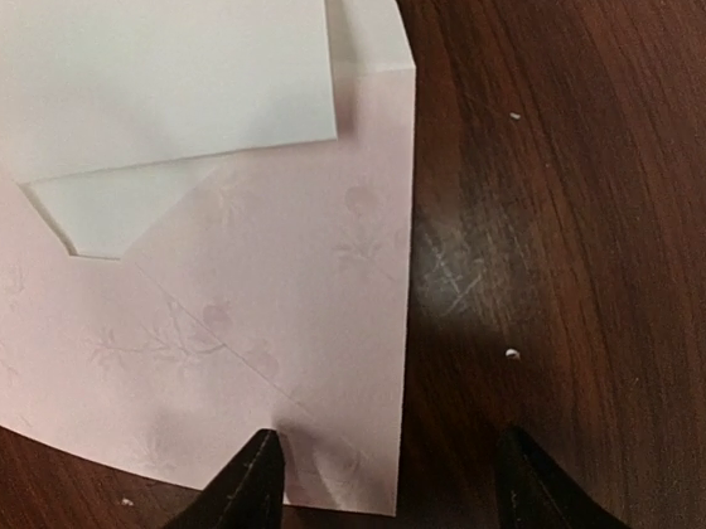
How far to the side of the end effector does the paper at column 134, row 44 lie?
=> Left: 5.9 cm
Relative to the TCP, is the envelope at column 248, row 307 off to the right? Answer yes or no.
=> No
Does the robot need to move its hand up or down, as its camera sees things, to point at the envelope at column 248, row 307?
=> Up
Does the robot need to move its hand up or down, as its camera sees things, to point at the paper at column 134, row 44?
=> Up
In gripper-forward terms, how far away is the envelope at column 248, row 307 from the tips?
=> 1.7 cm
